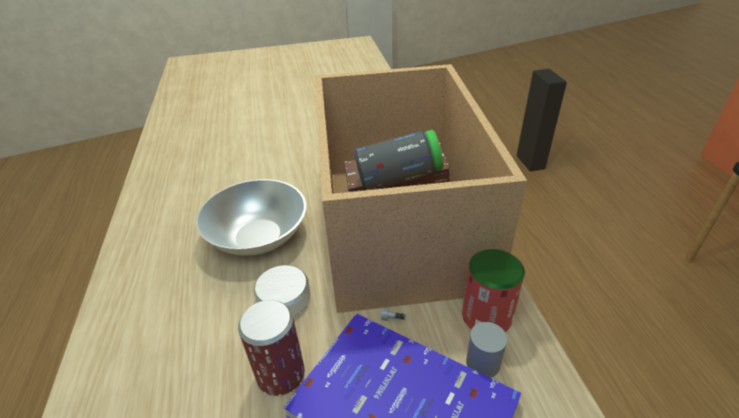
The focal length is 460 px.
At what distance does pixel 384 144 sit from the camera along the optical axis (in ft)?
2.37

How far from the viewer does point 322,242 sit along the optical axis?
0.83 meters

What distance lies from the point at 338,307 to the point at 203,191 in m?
0.44

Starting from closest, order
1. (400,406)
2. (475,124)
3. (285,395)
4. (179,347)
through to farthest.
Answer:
(400,406)
(285,395)
(179,347)
(475,124)

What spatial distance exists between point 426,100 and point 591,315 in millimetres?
1201

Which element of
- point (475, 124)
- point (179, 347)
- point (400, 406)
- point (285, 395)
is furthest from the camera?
point (475, 124)

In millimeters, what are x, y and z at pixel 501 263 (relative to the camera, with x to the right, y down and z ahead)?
(179, 74, 626)

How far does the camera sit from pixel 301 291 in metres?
0.70

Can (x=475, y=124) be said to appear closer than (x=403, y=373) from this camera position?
No

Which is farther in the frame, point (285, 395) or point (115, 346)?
point (115, 346)

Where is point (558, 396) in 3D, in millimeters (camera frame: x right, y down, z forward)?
(242, 241, 593)

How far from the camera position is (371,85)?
873 mm

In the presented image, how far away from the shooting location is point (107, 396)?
2.019 feet

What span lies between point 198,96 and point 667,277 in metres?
1.82

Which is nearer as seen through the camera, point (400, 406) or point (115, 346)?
point (400, 406)

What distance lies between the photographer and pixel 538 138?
2252 millimetres

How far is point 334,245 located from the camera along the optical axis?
0.62m

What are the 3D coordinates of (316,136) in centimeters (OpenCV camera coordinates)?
(-12.8, -17.7, 112.1)

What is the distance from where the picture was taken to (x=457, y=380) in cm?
59.1

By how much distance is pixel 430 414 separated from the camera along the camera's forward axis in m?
0.56

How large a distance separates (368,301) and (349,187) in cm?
19.5

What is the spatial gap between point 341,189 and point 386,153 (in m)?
0.25

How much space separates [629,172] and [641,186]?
0.12 m
